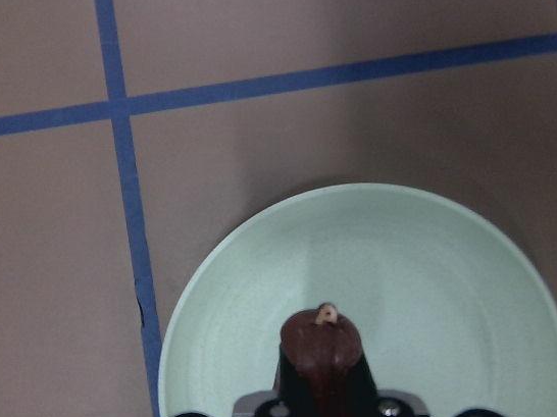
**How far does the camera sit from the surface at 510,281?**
The camera is 233 mm from the surface at 510,281.

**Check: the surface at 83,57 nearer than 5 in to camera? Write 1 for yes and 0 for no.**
0

